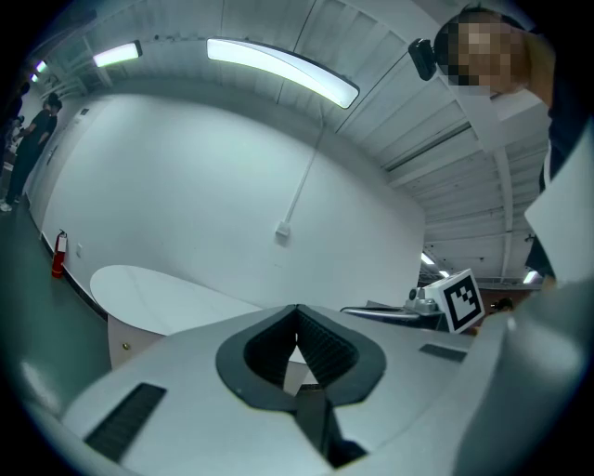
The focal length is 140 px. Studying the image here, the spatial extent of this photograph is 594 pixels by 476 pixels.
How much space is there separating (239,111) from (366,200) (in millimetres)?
1495

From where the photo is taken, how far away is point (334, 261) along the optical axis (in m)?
1.12

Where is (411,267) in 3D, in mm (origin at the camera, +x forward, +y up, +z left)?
(1492, -389, -1476)

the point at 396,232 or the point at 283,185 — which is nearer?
the point at 283,185

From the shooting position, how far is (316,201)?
112.0 cm

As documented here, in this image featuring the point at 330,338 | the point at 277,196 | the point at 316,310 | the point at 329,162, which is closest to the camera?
the point at 330,338

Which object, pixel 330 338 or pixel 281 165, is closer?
pixel 330 338

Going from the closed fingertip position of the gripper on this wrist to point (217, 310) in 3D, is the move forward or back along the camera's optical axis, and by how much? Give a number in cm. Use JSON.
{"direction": "forward", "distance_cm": 47.5}

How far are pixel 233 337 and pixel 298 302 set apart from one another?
1.03 meters

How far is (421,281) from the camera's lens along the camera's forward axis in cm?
421.0

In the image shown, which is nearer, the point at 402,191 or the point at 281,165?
the point at 281,165

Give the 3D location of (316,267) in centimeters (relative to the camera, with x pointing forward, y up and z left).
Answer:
(106.0, -23.3, -14.6)

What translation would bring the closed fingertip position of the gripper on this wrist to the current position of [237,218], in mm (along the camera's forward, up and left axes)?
(805, 178, 420)

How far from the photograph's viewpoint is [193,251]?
0.80 m

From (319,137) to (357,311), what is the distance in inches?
59.77

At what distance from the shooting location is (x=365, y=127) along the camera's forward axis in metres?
1.11

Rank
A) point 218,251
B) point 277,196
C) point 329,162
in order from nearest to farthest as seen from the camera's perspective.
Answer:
point 218,251 < point 277,196 < point 329,162

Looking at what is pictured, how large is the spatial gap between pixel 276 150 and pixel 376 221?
1.17 m

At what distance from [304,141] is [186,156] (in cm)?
101.5

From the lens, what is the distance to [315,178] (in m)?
1.14

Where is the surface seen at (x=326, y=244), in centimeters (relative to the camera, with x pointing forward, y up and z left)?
(110.6, -6.3, -23.3)

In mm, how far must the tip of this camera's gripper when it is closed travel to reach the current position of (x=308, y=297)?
997

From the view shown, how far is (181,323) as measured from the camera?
36.7cm

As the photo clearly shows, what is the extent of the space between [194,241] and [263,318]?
3.214 ft

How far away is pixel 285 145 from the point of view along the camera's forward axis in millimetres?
1085

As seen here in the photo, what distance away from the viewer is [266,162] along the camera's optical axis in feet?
3.34

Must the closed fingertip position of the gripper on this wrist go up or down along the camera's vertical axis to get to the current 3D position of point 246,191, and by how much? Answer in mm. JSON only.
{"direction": "up", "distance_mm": 386}
